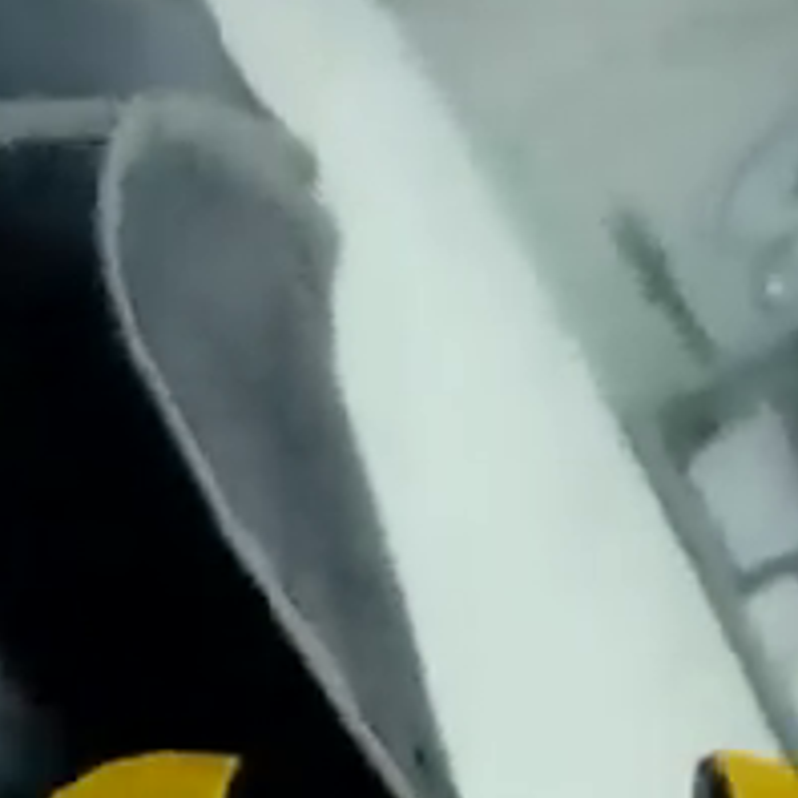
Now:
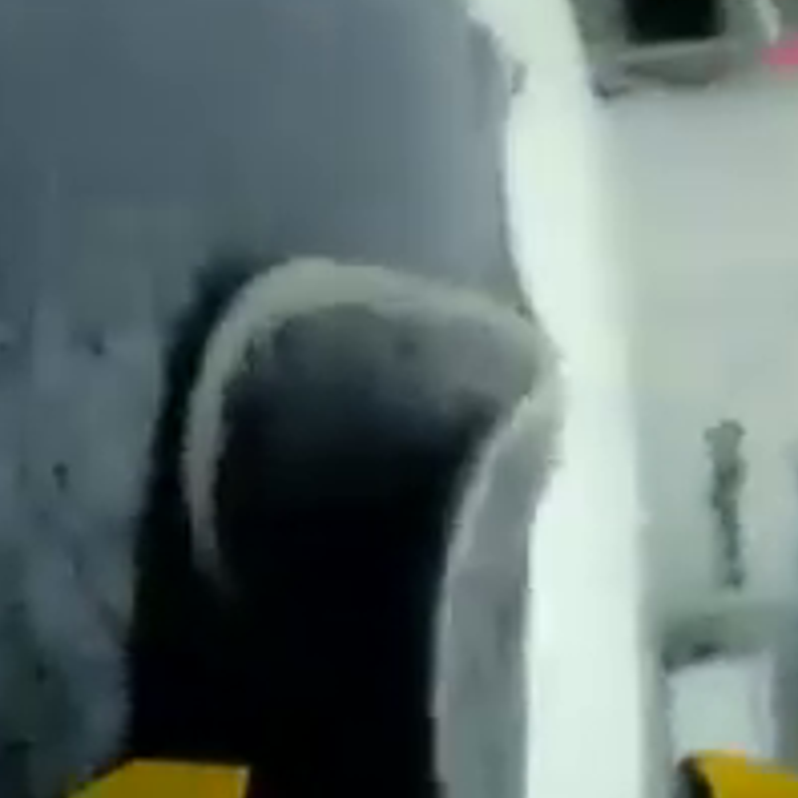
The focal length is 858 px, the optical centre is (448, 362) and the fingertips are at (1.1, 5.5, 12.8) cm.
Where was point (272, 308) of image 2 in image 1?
out of view
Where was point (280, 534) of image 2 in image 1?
[38, 320]
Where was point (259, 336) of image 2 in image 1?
out of view
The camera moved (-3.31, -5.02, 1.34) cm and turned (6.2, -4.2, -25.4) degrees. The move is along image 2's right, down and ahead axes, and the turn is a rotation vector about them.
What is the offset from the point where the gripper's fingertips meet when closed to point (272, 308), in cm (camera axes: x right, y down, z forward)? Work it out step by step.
Same point in image 1: out of view, so can't triangulate
Depth by eye ≈ 14.7 cm
Right of the camera = (x - centre x) · depth / focal length = (272 - 448) · 14.7 / 858 = -3.0 cm
Down from the camera = (y - centre y) · depth / focal length = (308 - 362) · 14.7 / 858 = -0.9 cm
From the fingertips = (right, down, depth) - fingertips = (-3.0, -0.9, 14.7) - (1.1, 5.5, 12.8) = (-4.1, -6.4, 1.9) cm
Between the fingers? no
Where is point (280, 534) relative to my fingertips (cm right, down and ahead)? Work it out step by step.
Same point in image 1: (38, 320)
Lens distortion: too large to triangulate
Depth by eye ≈ 14.3 cm
Right of the camera ≈ -2.9 cm
Down from the camera ≈ 3.0 cm
From the fingertips = (right, down, depth) - fingertips = (-2.9, 3.0, 14.3) - (1.1, 5.5, 12.8) = (-4.0, -2.5, 1.5) cm
Between the fingers? no
